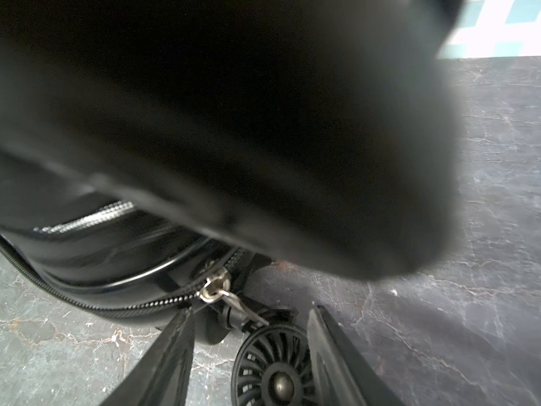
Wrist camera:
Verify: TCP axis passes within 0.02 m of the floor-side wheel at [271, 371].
No.
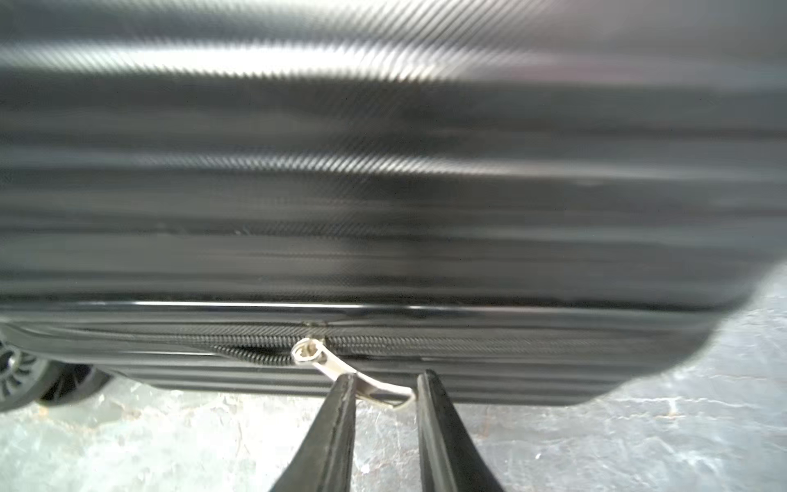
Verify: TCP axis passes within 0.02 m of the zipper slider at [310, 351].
No.
